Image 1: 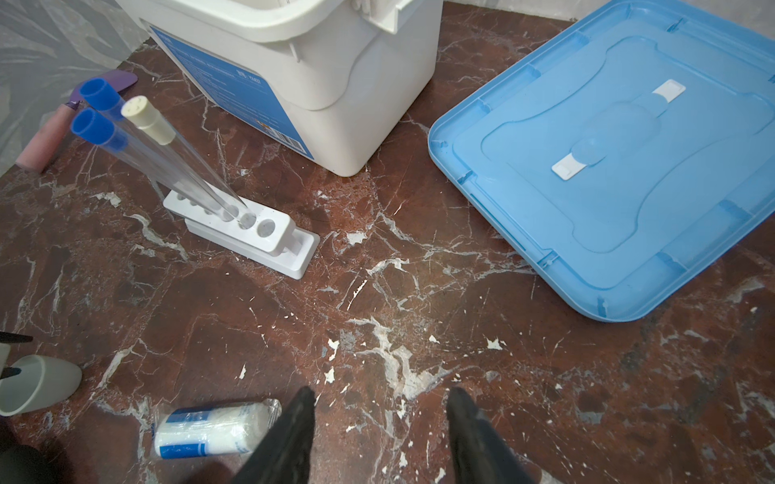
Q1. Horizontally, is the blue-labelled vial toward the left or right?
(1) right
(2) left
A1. 2

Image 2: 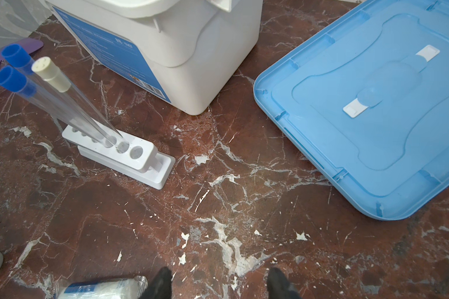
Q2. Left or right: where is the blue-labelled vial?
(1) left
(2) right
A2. 1

